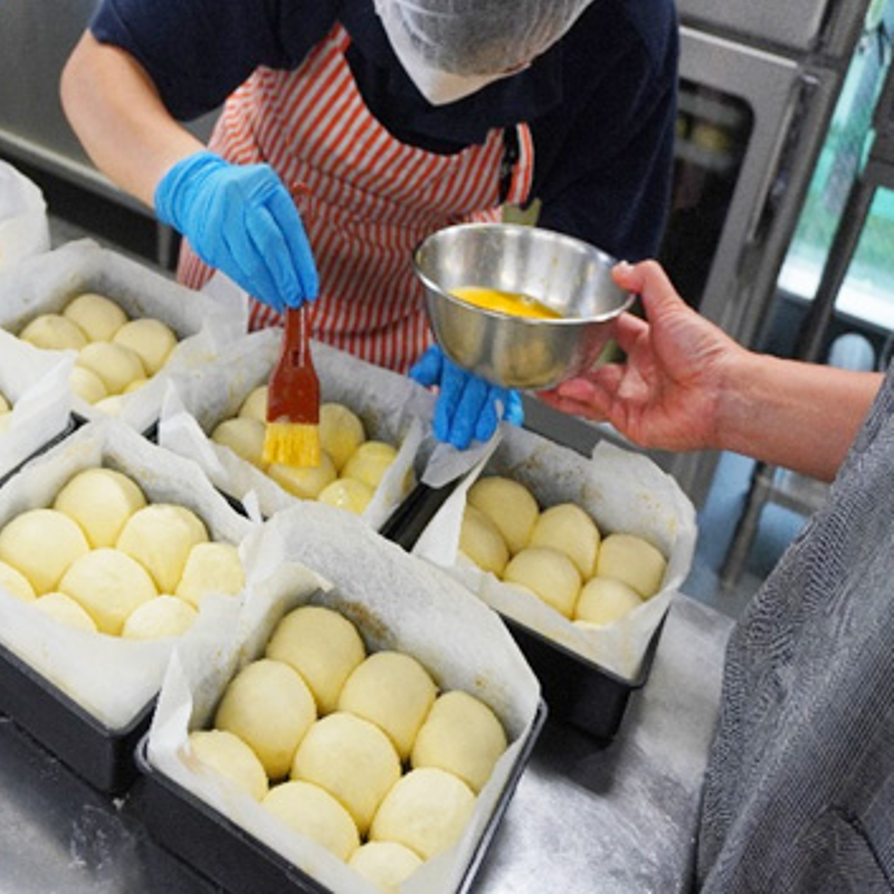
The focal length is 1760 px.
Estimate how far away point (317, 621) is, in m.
1.246
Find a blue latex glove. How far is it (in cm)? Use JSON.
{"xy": [241, 226], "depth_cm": 140.2}
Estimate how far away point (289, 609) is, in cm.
126.9
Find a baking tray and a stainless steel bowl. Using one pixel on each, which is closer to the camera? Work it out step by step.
Baking tray: pixel (26, 695), depth ≈ 118.0 cm
Stainless steel bowl: pixel (530, 277), depth ≈ 147.2 cm
Comparison: 118.0 < 147.2
Closer to the camera: baking tray
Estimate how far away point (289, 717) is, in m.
1.185
